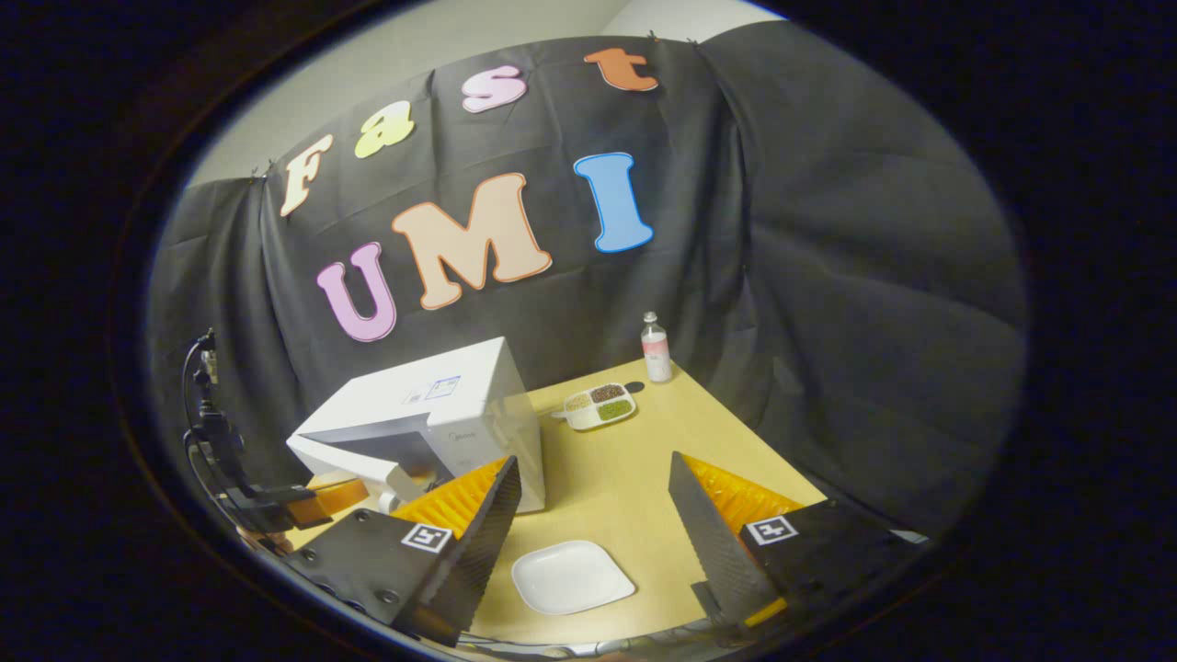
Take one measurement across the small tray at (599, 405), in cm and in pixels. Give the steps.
Real span ≈ 16.2 cm
Edges: (564, 417), (632, 396)
Apparent span = √((632 - 564)² + (417 - 396)²) = 71 px
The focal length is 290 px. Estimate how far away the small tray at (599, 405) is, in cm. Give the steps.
Depth = focal length × real span / apparent span = 290 × 16.2 / 71 = 66.2 cm
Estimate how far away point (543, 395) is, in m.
0.782
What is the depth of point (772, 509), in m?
0.075
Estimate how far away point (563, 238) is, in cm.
70.0
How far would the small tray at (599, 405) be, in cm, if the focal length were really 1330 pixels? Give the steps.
Depth = focal length × real span / apparent span = 1330 × 16.2 / 71 = 303.5 cm
